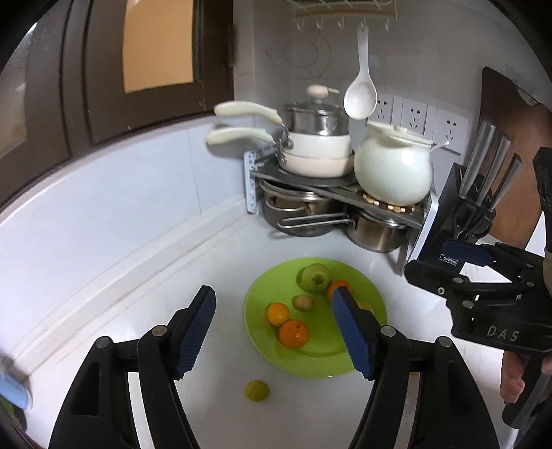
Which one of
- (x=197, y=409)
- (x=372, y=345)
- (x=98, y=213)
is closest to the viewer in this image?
(x=372, y=345)

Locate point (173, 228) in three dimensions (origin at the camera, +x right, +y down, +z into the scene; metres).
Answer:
(-0.201, -0.011, 0.393)

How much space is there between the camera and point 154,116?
1.039ft

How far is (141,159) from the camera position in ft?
0.93

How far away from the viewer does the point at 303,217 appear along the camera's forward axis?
405 mm

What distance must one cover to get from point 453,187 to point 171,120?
548 mm

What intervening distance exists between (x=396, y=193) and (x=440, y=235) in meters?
0.12

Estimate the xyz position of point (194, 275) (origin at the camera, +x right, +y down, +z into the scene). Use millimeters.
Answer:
(-150, 78, 373)

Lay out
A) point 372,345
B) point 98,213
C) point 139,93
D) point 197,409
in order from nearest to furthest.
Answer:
point 372,345
point 197,409
point 98,213
point 139,93

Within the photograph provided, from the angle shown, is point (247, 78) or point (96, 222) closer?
point (96, 222)

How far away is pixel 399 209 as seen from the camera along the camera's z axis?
0.32 meters

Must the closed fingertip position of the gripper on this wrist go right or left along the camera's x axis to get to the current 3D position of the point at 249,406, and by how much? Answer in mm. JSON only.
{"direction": "left", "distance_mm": 30}

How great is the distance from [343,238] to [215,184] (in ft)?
1.02

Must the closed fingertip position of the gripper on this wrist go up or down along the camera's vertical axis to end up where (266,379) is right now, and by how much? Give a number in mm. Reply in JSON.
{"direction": "down", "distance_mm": 153}

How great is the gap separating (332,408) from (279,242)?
336 millimetres

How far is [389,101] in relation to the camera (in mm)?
371

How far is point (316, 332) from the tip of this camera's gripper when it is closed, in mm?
194

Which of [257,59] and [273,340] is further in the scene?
[257,59]

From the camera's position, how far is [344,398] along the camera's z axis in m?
0.20

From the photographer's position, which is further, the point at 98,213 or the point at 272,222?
the point at 272,222

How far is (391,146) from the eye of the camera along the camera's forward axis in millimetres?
269

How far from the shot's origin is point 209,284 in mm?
359

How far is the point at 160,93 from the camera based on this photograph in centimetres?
30.2

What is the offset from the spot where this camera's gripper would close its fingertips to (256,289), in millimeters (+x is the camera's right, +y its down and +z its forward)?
(-28, 54, 198)

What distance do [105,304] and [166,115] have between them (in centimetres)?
38.0

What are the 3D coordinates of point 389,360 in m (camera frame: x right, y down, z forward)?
(0.040, 0.043, 0.055)

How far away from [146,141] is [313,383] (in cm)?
43.4
